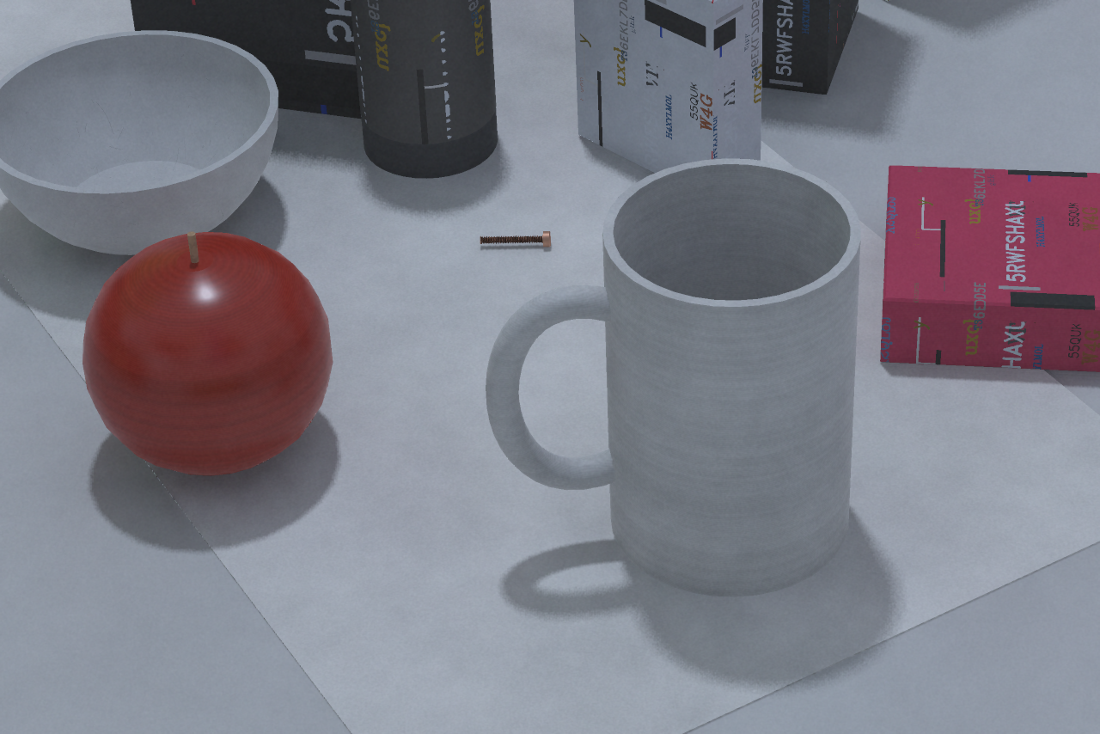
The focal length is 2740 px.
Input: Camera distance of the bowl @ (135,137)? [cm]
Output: 101.1
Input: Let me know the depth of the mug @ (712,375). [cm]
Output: 76.9
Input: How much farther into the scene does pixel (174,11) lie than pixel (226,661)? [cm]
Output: 22.3
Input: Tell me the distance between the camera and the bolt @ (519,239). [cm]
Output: 96.4
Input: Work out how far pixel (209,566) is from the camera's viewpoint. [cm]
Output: 84.0
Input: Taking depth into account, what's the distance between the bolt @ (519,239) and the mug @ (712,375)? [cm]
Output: 20.9
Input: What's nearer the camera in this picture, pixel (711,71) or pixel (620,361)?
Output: pixel (620,361)
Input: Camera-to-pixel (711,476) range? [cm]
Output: 79.2
